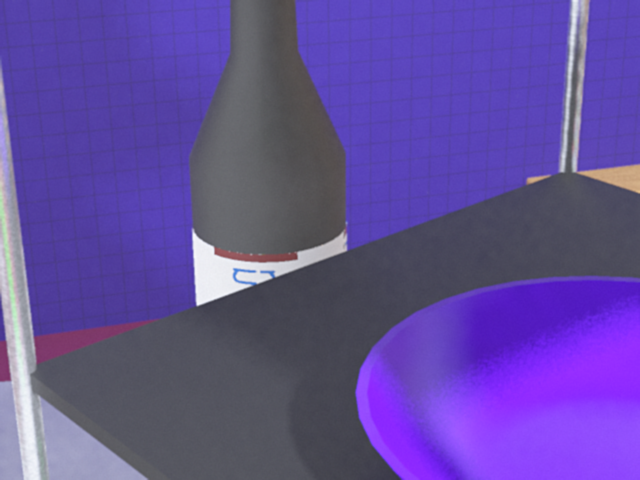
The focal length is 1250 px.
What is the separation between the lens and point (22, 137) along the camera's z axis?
268.5 cm

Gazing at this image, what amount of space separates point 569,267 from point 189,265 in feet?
8.062

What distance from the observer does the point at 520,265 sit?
0.492 meters

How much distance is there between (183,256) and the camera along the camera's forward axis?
290.0cm

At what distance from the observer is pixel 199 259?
606 millimetres

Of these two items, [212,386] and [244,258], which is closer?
[212,386]

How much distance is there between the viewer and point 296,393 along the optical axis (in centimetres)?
40.3

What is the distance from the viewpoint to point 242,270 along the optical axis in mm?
587

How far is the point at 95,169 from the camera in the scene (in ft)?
9.051

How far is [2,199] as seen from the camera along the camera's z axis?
391 mm

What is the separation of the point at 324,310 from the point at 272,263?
0.130 meters

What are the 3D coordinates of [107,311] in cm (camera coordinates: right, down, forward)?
(-49.4, 16.6, 289.8)

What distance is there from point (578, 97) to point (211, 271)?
19.1 centimetres

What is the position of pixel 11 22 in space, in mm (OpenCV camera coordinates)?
(-640, -451, 2586)

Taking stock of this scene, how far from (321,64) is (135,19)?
434mm

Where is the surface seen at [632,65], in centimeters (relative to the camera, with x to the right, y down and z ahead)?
(76.5, -42.7, 304.8)

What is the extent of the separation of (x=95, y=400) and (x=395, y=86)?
253.4 centimetres

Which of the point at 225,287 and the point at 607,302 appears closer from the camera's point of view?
the point at 607,302

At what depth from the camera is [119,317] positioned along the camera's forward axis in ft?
9.555

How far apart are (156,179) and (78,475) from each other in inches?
84.90
